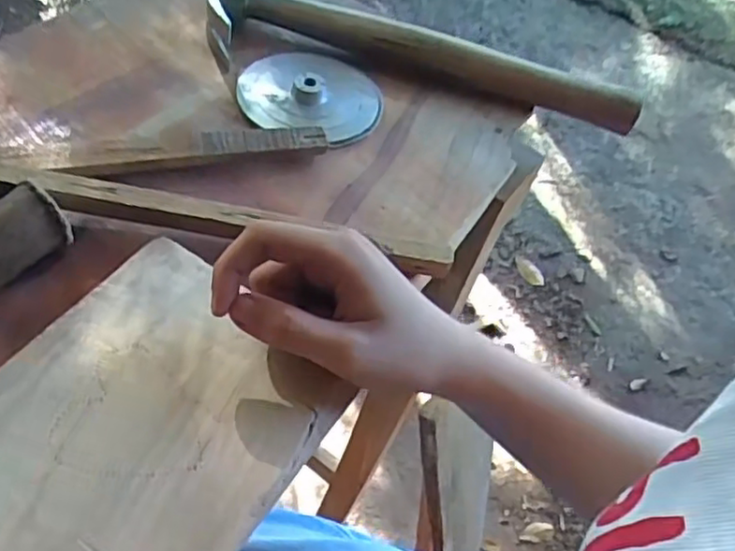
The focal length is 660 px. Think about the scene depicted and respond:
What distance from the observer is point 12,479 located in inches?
9.78

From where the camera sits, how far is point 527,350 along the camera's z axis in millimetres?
1461

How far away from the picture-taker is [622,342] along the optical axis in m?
1.49

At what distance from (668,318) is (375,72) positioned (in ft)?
4.08

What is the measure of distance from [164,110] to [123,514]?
27.9 cm

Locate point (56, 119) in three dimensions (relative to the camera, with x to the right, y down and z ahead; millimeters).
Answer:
(-197, -99, 402)

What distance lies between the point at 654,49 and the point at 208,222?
1.98 meters

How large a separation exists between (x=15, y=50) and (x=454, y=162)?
1.008 ft

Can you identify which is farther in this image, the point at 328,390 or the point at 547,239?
the point at 547,239

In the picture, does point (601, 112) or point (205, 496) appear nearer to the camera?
point (205, 496)

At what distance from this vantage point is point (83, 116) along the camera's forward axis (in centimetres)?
41.0

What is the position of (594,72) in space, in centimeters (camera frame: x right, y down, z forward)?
(61.8, -56.6, 196.7)

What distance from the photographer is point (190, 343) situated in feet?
1.00

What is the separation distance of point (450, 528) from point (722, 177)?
44.40 inches

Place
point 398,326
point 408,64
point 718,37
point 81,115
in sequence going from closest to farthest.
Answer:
point 398,326
point 81,115
point 408,64
point 718,37

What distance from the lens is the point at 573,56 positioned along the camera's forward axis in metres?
2.02

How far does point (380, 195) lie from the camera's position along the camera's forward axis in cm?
41.0

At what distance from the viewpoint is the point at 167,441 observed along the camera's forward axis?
27.4cm

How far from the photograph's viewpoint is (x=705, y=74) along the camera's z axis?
1951mm

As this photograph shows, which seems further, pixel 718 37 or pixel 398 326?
pixel 718 37

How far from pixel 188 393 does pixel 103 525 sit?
6.6cm

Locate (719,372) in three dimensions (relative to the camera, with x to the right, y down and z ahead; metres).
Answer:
(0.717, 0.204, 1.470)

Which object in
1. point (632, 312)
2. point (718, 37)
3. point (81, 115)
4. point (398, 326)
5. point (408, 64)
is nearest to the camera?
point (398, 326)
